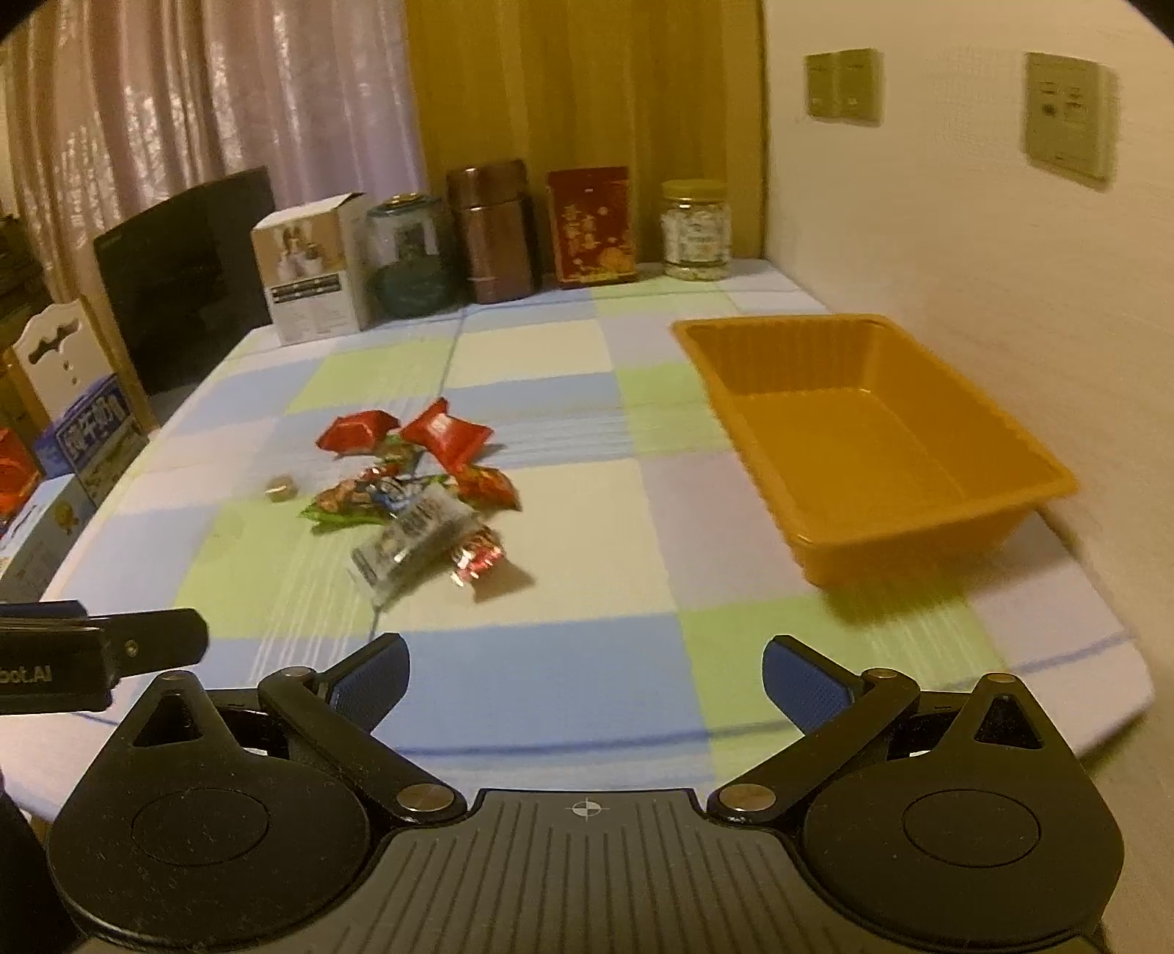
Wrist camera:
the snack packet at pixel x=438, y=521 tip-to-tip length - 79 millimeters
the snack packet at pixel x=438, y=521 z-depth - 322 millimeters
the orange tray depth estimate - 367 millimeters
the red candy wrapper at pixel x=454, y=442 camera range - 409 millimeters
